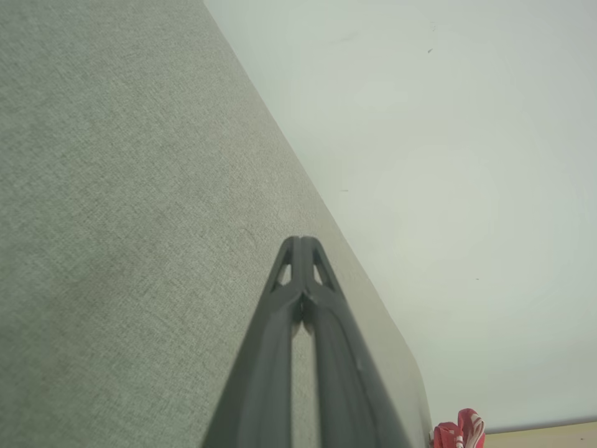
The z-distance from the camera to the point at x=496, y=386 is 39.7 inches.
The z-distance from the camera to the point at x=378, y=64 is 21.3 inches.
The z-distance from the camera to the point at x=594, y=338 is 32.5 inches.
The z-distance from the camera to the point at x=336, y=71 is 21.8 inches.
